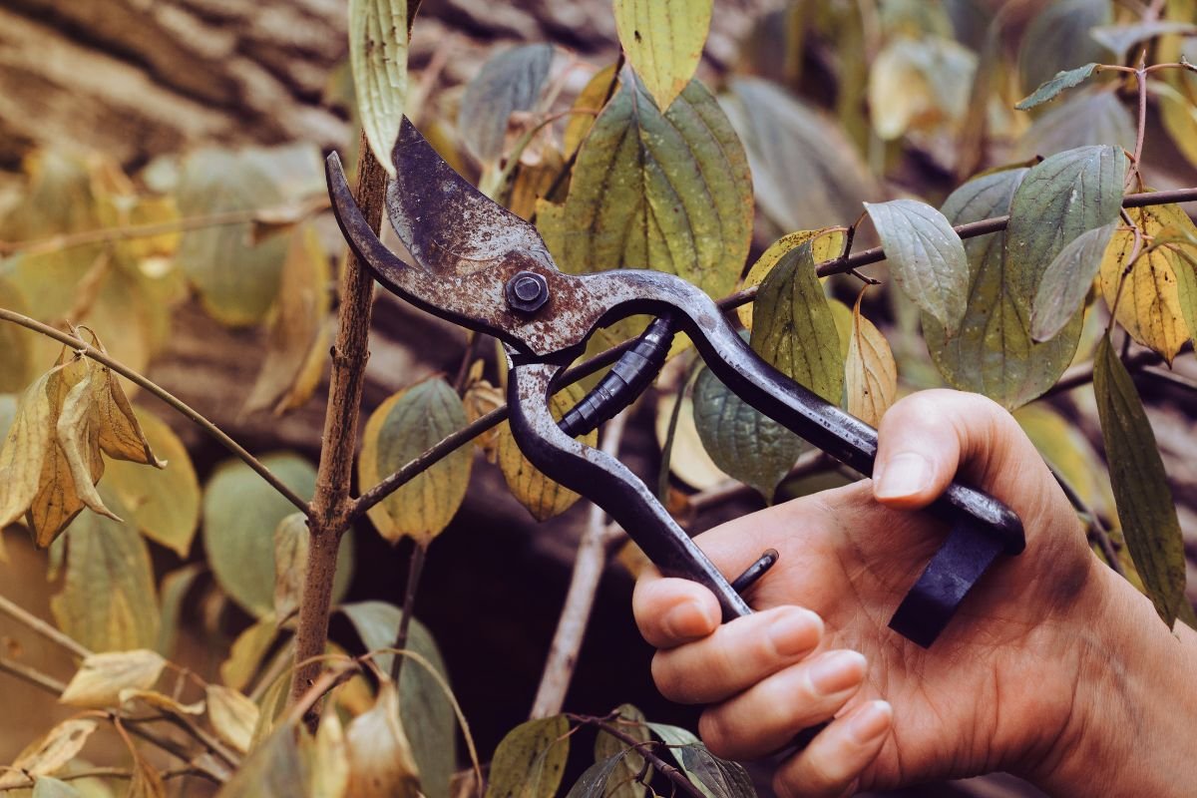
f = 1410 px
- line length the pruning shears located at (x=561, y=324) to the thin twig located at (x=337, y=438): 6.8cm
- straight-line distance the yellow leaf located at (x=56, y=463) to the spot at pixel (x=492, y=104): 20.5cm
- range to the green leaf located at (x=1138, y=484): 35.9cm
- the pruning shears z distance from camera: 38.4cm
